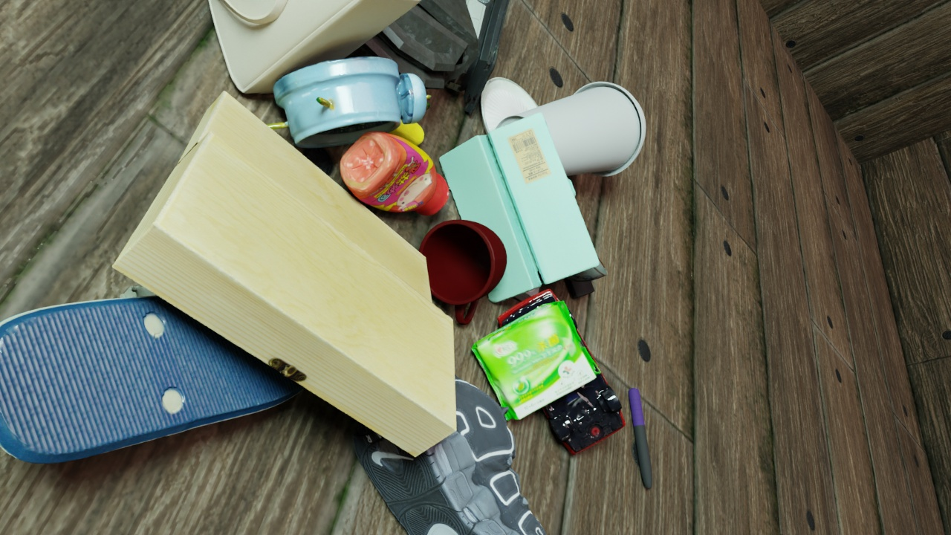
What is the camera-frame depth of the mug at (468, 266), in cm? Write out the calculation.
Edges: (485, 226), (434, 297)
True size across the view ~ 9.4 cm
Size in pixels = sqrt((485 - 434)**2 + (297 - 226)**2) = 87 px
Focal length ~ 680 px
Depth = focal length * true size / size in pixels = 680 * 9.4 / 87 = 73.5 cm
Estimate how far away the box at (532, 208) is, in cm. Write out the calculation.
Edges: (493, 129), (548, 284)
True size across the view ~ 18.5 cm
Size in pixels = sqrt((548 - 493)**2 + (284 - 129)**2) = 164 px
Depth = focal length * true size / size in pixels = 680 * 18.5 / 164 = 76.7 cm
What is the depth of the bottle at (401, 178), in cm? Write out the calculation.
Edges: (342, 178), (444, 179)
True size across the view ~ 10.2 cm
Size in pixels = sqrt((444 - 342)**2 + (179 - 178)**2) = 102 px
Depth = focal length * true size / size in pixels = 680 * 10.2 / 102 = 68.0 cm
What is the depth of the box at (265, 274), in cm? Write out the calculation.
Edges: (138, 223), (456, 423)
True size across the view ~ 29.8 cm
Size in pixels = sqrt((456 - 138)**2 + (423 - 223)**2) = 376 px
Depth = focal length * true size / size in pixels = 680 * 29.8 / 376 = 53.9 cm
